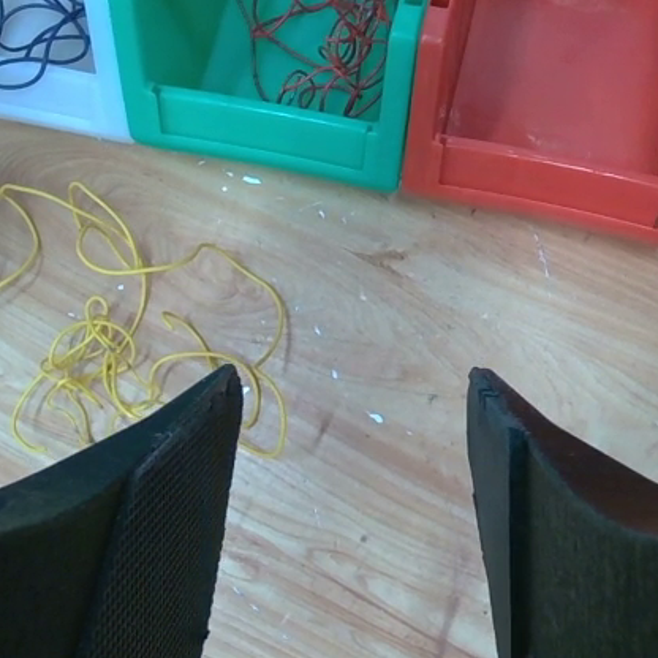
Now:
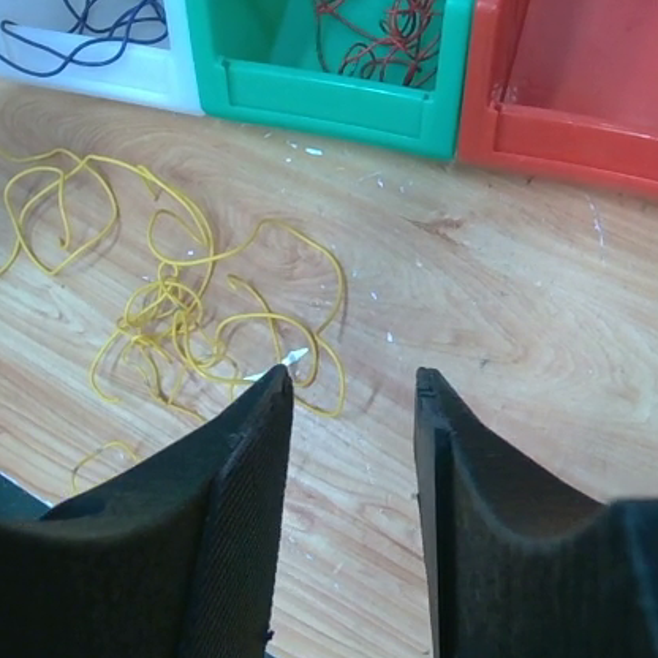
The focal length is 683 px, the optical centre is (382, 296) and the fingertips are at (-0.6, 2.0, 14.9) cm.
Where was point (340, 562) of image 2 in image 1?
[289, 611]
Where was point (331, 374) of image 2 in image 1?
[274, 413]
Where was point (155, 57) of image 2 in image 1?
[79, 81]
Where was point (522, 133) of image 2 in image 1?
[468, 166]
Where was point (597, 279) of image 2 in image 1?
[543, 310]
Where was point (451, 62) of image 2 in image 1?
[396, 95]
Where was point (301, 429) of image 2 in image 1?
[244, 472]
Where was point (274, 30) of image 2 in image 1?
[206, 53]
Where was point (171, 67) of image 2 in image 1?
[96, 91]
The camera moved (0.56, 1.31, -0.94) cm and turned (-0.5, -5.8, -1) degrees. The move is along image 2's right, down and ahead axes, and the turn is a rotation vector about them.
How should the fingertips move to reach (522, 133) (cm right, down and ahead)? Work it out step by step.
Match in image 1: (468, 166)
Lens distortion: small
Without the rotation = (468, 166) rotated by (0.5, 5.8, 1) degrees = (542, 160)
Parallax in y = 160 - 133 = 27 px
Pixels from centre = 160 - 296 = -136 px
Depth = (focal length · move down - pixels from centre · move ahead) / parallax = (683 · 1.31 - (-136) · (-0.94)) / 27 = (894.73 - 127.84) / 27 = 766.89 / 27 = 28.4 cm
Right of the camera = (x - centre x) · depth / focal length = (522 - 382) · 28.4 / 683 = 5.8 cm
Down from the camera = (y - centre y) · depth / focal length = (133 - 296) · 28.4 / 683 = -6.8 cm
Offset = (right, down, depth) - fingertips = (5.8, -6.8, 28.4) - (-0.6, 2.0, 14.9) = (6.4, -8.8, 13.5) cm
Would the fingertips close on that exact spot? no
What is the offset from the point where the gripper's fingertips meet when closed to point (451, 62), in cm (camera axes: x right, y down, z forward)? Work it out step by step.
Match in image 1: (396, 95)
Lens distortion: small
Without the rotation = (396, 95) rotated by (0.5, 5.8, 1) degrees = (469, 88)
Parallax in y = 88 - 62 = 26 px
Pixels from centre = 88 - 296 = -208 px
Depth = (focal length · move down - pixels from centre · move ahead) / parallax = (683 · 1.31 - (-208) · (-0.94)) / 26 = (894.73 - 195.52) / 26 = 699.21 / 26 = 26.9 cm
Right of the camera = (x - centre x) · depth / focal length = (451 - 382) · 26.9 / 683 = 2.7 cm
Down from the camera = (y - centre y) · depth / focal length = (62 - 296) · 26.9 / 683 = -9.2 cm
Offset = (right, down, depth) - fingertips = (2.7, -9.2, 26.9) - (-0.6, 2.0, 14.9) = (3.3, -11.2, 12.0) cm
Would the fingertips close on that exact spot? no
